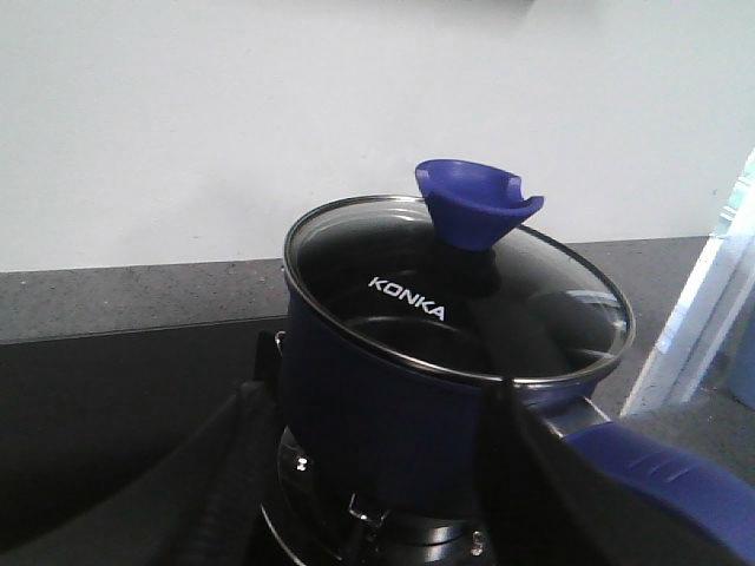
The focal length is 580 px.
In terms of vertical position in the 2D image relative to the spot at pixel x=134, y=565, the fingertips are further up.
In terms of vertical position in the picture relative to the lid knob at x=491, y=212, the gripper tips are further down.
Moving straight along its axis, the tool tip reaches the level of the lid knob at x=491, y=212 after 5 in.
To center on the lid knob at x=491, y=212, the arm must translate right.
